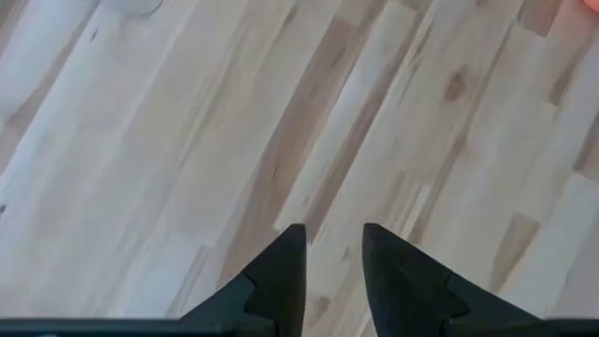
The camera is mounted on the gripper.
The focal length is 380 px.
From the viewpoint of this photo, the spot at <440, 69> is 41.6 centimeters away.
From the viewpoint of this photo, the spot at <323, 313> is 39.0 centimeters away.
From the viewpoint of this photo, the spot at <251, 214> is 39.4 centimeters away.
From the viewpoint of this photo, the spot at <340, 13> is 41.5 centimeters away.
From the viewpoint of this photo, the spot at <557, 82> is 42.2 centimeters away.
